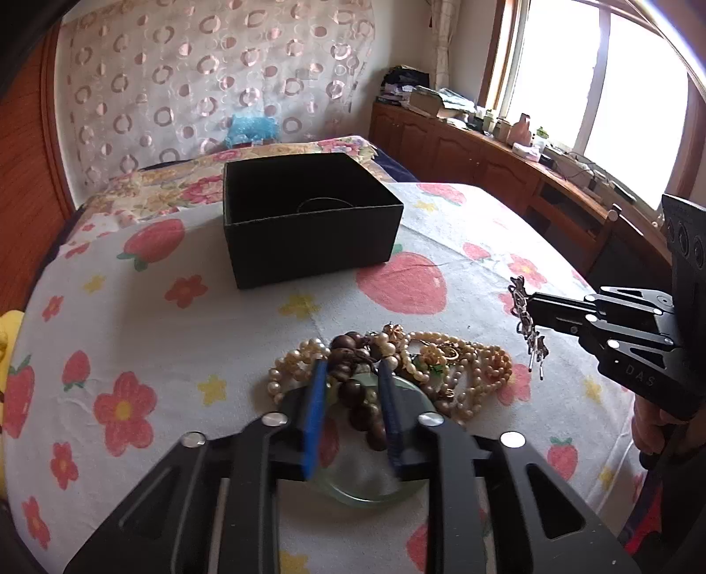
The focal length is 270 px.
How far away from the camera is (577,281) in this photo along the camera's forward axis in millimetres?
272

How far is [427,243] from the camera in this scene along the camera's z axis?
26.2 centimetres

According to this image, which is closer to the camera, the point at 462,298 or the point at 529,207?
the point at 462,298

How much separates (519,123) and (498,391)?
166.6 cm

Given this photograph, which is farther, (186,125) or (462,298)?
(186,125)

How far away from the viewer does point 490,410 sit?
0.487 feet

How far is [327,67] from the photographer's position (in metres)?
1.42

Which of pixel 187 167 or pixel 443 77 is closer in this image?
pixel 187 167

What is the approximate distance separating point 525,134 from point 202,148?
209.9 centimetres

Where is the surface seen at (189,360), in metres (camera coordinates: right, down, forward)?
(-0.102, 0.038, 0.146)

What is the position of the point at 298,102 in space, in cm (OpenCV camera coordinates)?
(-39.2, -144.7, 157.5)

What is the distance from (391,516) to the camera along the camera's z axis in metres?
0.10

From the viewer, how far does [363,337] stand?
150 millimetres

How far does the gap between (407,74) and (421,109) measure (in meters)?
0.44

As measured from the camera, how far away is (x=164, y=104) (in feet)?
3.63

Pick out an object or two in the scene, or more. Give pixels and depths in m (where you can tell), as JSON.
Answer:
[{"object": "brown bead bracelet", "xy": [360, 404]}, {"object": "black box", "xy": [309, 217], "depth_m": 0.165}]

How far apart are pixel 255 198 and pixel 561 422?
33.6 centimetres

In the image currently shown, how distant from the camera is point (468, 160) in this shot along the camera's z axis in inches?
50.60
